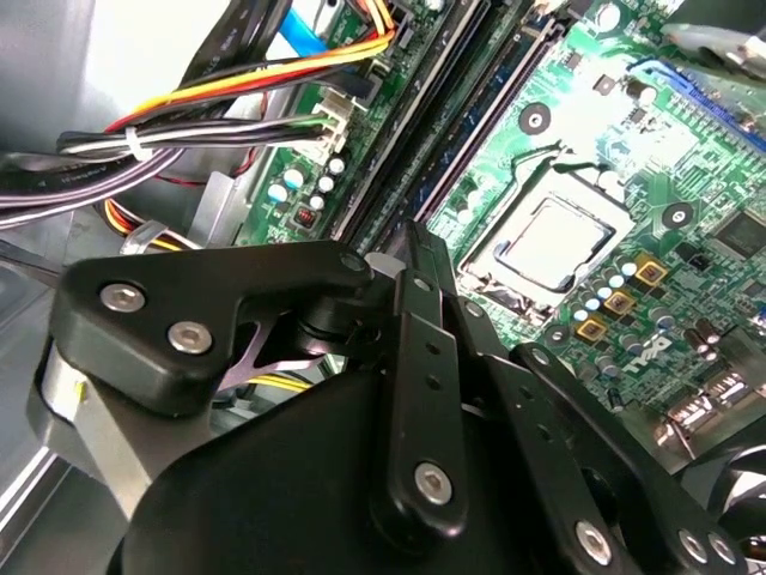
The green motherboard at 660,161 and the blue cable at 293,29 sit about 14.5 cm from each other.
